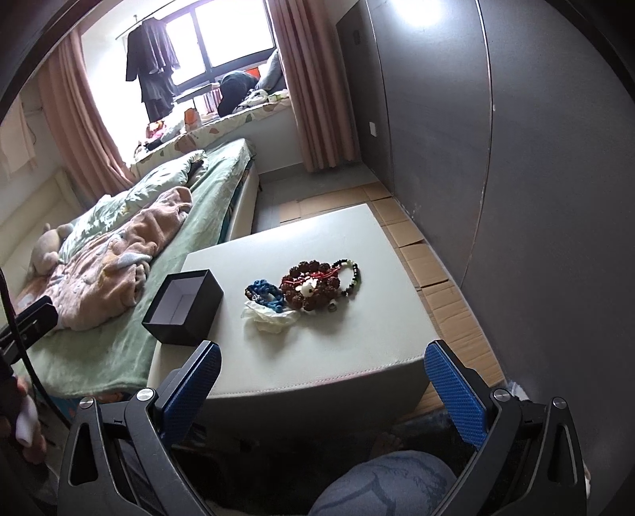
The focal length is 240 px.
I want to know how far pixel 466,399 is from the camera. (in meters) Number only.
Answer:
0.067
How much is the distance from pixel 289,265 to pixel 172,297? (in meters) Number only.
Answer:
0.232
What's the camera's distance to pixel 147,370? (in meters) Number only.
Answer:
0.320
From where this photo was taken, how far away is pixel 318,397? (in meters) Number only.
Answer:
0.287
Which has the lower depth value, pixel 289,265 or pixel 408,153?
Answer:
pixel 289,265
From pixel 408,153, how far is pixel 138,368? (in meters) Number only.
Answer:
1.179
